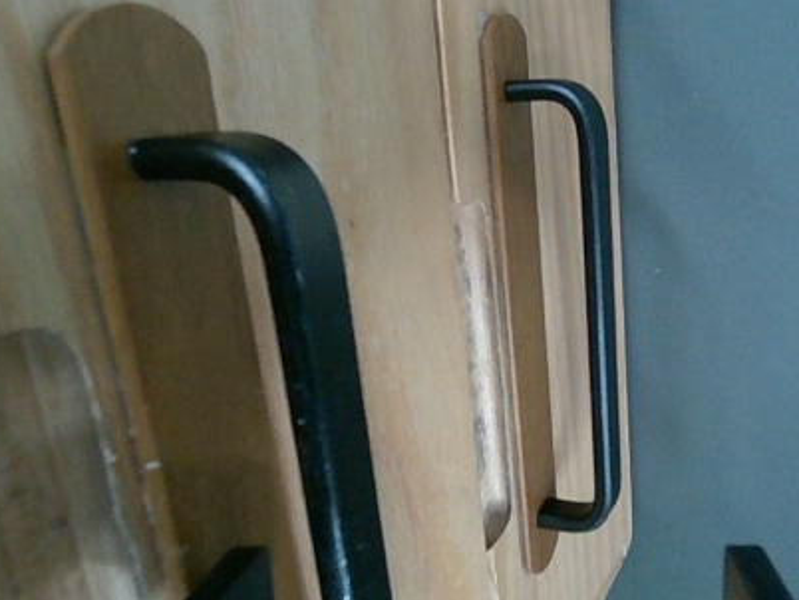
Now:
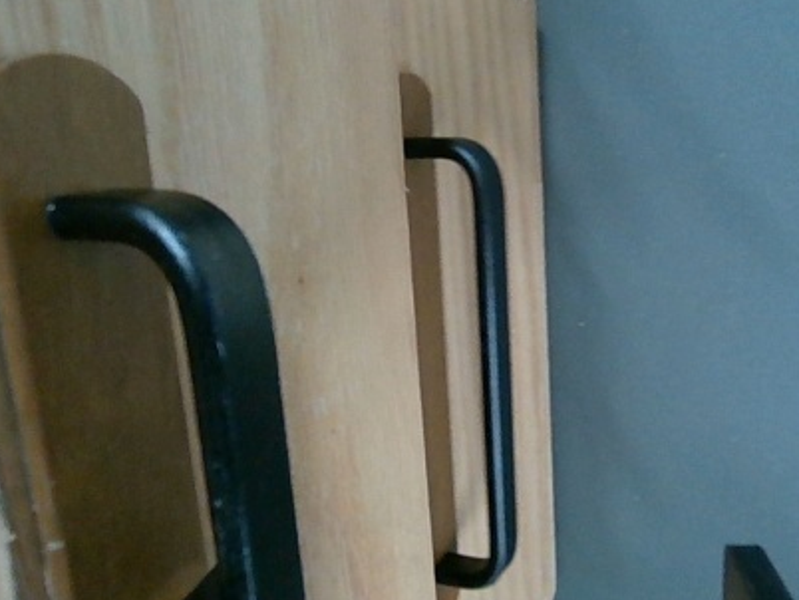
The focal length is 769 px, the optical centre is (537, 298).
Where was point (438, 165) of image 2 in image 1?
[534, 107]
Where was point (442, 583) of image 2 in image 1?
[543, 525]
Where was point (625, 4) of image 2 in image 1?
out of view
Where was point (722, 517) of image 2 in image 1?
out of view
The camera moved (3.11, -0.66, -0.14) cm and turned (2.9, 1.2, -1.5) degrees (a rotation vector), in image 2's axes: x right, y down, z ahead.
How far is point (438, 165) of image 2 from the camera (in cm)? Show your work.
Match in image 1: (534, 107)
Lens distortion: small
Without the rotation = (534, 107) rotated by (-2.9, -1.2, 1.5) degrees = (522, 148)
Disparity in x = 522 - 438 = 84 px
Pixels from centre = 522 - 537 = -15 px
Depth = (focal length * move right - pixels from centre * move ahead) / disparity = (769 * 3.11 - (-15) * (-0.14)) / 84 = (2391.59 - 2.1) / 84 = 2389.49 / 84 = 28.4 cm
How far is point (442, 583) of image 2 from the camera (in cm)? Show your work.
Match in image 1: (543, 525)
Lens distortion: small
Without the rotation = (543, 525) rotated by (-2.9, -1.2, 1.5) degrees = (520, 568)
Disparity in x = 520 - 442 = 78 px
Pixels from centre = 520 - 537 = -17 px
Depth = (focal length * move right - pixels from centre * move ahead) / disparity = (769 * 3.11 - (-17) * (-0.14)) / 78 = (2391.59 - 2.38) / 78 = 2389.21 / 78 = 30.6 cm
